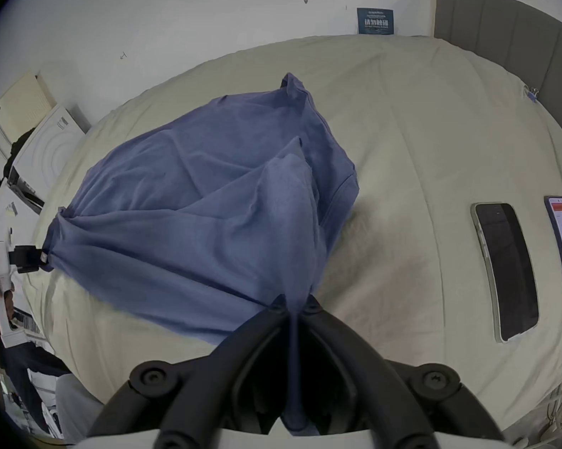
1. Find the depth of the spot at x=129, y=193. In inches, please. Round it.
Looks like 10 inches.
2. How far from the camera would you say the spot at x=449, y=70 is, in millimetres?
That's 256 millimetres.
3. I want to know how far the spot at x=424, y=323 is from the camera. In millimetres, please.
Close to 120 millimetres.
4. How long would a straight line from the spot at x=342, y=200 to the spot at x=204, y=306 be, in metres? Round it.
Looks like 0.16 metres.
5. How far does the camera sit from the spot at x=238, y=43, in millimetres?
About 667 millimetres.
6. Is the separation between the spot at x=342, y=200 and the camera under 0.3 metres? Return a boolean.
True
